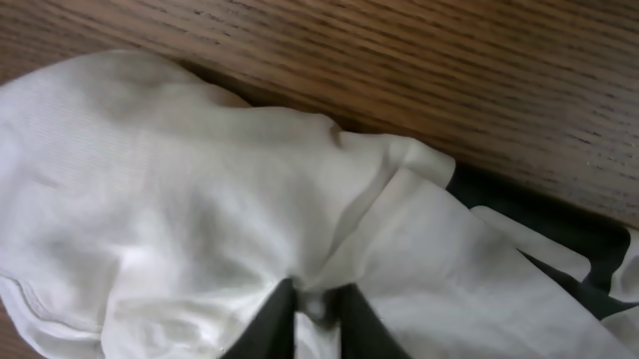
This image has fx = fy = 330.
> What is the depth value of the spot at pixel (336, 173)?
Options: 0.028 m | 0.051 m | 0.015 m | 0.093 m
0.093 m
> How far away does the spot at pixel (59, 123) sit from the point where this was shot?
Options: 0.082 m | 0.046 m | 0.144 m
0.082 m
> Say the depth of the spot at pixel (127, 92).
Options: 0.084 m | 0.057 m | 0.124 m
0.084 m
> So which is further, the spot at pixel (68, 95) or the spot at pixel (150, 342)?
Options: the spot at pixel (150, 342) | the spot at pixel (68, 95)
the spot at pixel (150, 342)
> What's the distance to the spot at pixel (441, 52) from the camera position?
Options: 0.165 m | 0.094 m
0.094 m
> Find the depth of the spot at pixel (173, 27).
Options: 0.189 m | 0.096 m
0.096 m
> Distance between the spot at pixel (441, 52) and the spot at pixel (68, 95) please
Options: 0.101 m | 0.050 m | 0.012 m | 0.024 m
0.101 m
